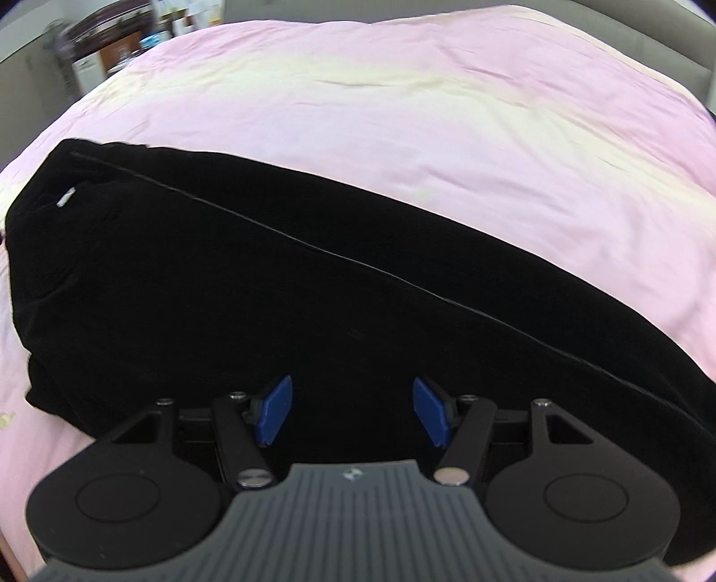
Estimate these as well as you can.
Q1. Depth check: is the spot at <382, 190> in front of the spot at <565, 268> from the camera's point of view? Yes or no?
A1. No.

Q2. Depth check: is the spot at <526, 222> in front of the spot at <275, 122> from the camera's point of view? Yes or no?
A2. Yes.

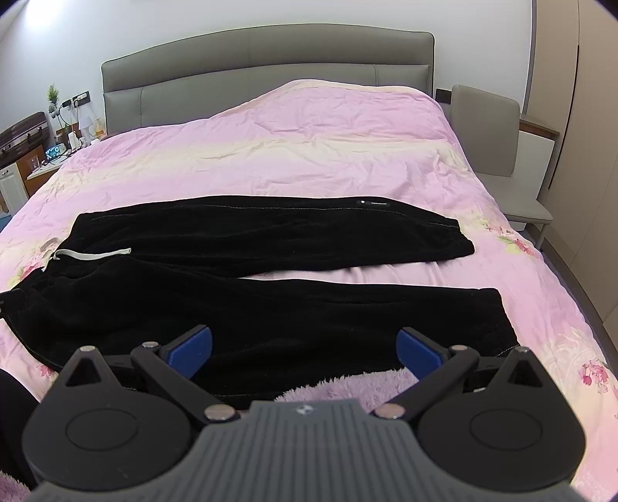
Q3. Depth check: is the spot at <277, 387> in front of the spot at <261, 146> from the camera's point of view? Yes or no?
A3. Yes.

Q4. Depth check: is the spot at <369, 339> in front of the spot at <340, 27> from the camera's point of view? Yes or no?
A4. Yes.

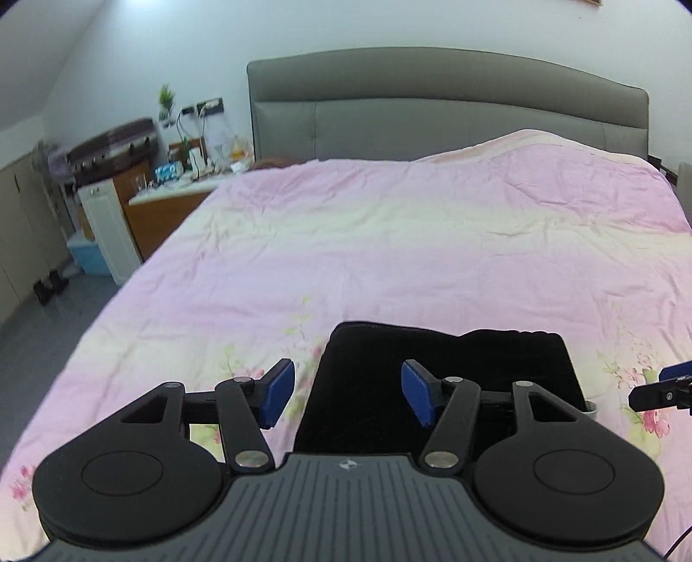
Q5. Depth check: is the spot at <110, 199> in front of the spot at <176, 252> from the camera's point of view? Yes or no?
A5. No.

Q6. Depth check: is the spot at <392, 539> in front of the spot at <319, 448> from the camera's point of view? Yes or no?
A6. Yes.

